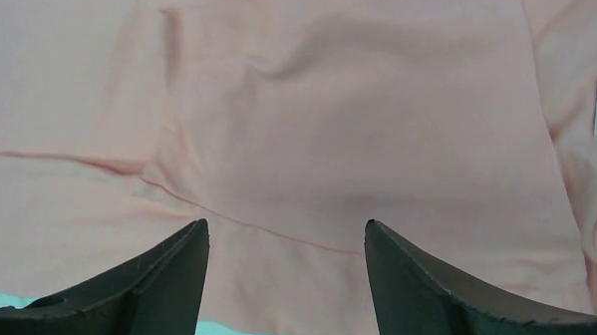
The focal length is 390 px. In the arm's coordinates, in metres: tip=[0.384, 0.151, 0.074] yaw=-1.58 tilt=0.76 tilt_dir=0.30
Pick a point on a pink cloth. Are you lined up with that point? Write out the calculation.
Pink cloth: pixel (288, 92)
Spot straight below the gripper: (321, 197)
Gap right in the image ≈ -0.019 m
Gap up in the image ≈ 0.056 m
Image right, in the arm's axes = (cos(yaw), sin(yaw)) = (cos(-1.58), sin(-1.58)) = (-0.009, -1.000)
Image up, in the arm's axes = (-sin(yaw), cos(yaw)) = (1.000, -0.009)
Move = gap right × image right + gap up × image up = -0.019 × (-0.009, -1.000) + 0.056 × (1.000, -0.009) = (0.056, 0.018) m
Target = tip + move = (0.384, 0.151) + (0.056, 0.018) = (0.440, 0.169) m
Length of the move = √(0.056² + 0.018²) = 0.059 m
Lined up (within 0.02 m)? 0.059 ≥ 0.02, so no
